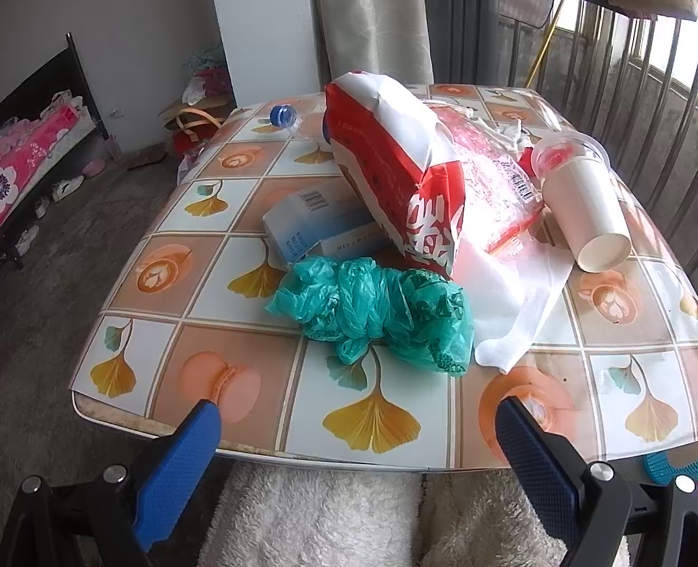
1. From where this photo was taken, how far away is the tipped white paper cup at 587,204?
22.2 cm
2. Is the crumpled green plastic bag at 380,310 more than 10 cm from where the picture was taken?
yes
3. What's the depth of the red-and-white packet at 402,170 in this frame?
16.2 cm
